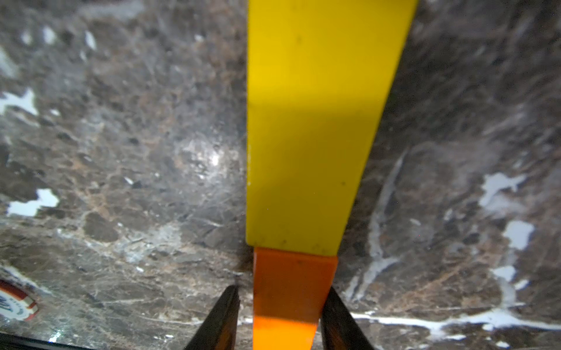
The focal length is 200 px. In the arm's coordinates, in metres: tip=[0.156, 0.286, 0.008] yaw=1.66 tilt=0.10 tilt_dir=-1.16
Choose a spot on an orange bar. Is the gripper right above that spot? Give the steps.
Orange bar: at (293, 277)
Spot straight below the gripper: (279, 291)
Gap right in the picture ≈ 0.005 m
Gap up in the picture ≈ 0.028 m
Picture right, in the arm's axes = (cos(yaw), sin(yaw)) = (cos(1.66), sin(1.66)) = (-0.089, 0.996)
Picture up, in the arm's axes = (-sin(yaw), cos(yaw)) = (-0.996, -0.089)
Move = gap right × picture right + gap up × picture up = 0.005 × (-0.089, 0.996) + 0.028 × (-0.996, -0.089) = (-0.028, 0.002) m
New position = tip + move = (0.156, 0.286) + (-0.028, 0.002) = (0.128, 0.288) m
Length of the move = √((-0.028)² + 0.002²) = 0.028 m
Lined up (within 0.02 m)? 0.028 ≥ 0.02, so no
